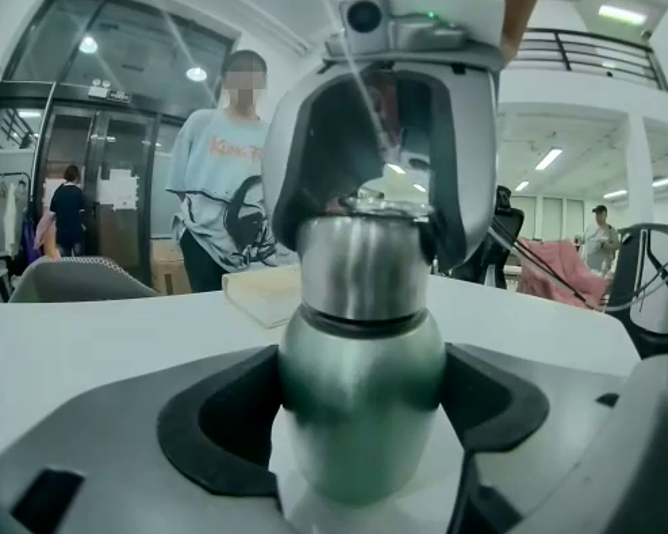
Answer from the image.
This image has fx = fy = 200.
Q: The point at (x=345, y=83) or the point at (x=263, y=130): which one is nearer the camera? Tell me briefly.
A: Closer: the point at (x=345, y=83)
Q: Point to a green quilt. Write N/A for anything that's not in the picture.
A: N/A
